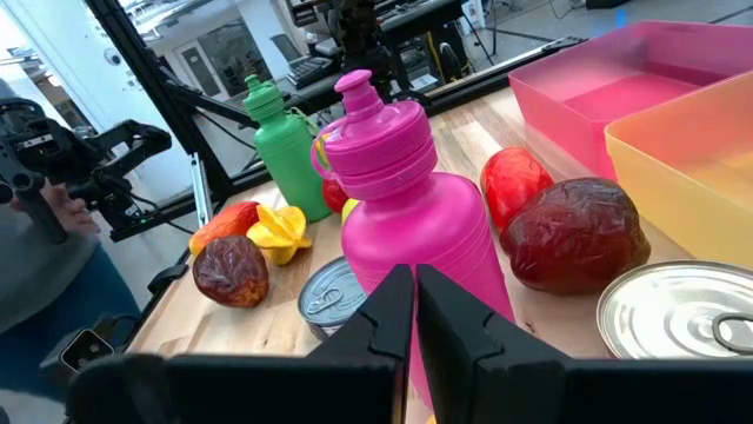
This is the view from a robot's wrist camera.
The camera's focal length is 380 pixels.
Should a centred tool travel towards or away from the right side of the frame to grab the silver can at <677, 309>?
towards
To drag the dark red fruit at <574, 236> toward the centre of the photo, which way should it be pulled, right or left?
left
If the gripper pulled the dark red fruit at <574, 236> sideways toward itself, which way would the dark red fruit at <574, 236> slide, right or left, from the camera's view?
left
